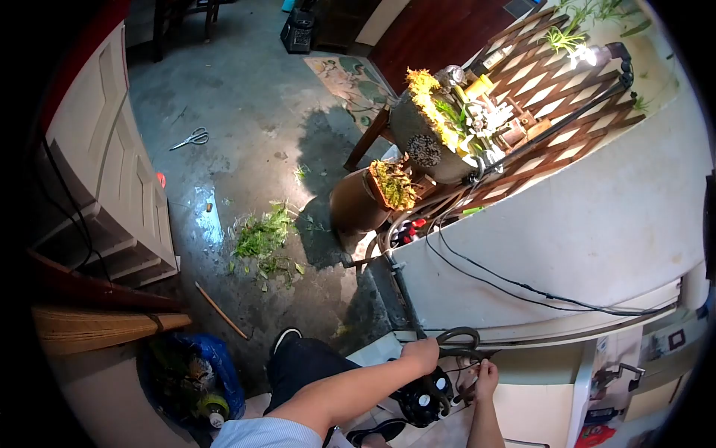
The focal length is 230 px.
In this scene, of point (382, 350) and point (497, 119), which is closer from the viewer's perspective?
point (497, 119)

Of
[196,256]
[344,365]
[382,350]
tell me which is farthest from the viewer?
[382,350]

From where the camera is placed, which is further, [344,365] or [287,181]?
[287,181]

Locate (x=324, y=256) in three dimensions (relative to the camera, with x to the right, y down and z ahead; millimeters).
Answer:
(-175, 101, 826)

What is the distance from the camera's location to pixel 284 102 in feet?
3.146

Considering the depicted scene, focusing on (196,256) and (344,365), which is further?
(196,256)

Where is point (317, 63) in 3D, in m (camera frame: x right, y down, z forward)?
(-0.353, -1.081, 1.186)

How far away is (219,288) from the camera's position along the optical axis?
0.603 metres

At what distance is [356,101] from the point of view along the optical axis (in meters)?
1.213

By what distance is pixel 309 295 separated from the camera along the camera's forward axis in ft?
2.453

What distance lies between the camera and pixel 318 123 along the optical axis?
1010 mm

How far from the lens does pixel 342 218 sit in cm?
76.1

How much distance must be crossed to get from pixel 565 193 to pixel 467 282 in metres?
0.321

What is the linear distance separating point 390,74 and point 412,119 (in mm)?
1219

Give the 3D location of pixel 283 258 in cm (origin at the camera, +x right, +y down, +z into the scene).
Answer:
(-30.2, 10.2, 73.9)

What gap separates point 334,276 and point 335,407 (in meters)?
0.600

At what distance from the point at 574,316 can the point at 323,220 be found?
2.774ft

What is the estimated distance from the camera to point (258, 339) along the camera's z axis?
24.45 inches

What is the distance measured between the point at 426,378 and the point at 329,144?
99.6 cm

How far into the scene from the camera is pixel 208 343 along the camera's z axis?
35.1 centimetres

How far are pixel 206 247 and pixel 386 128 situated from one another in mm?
762

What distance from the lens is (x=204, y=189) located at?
0.666 m

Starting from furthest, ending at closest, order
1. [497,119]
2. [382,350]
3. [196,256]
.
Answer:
[382,350] → [497,119] → [196,256]
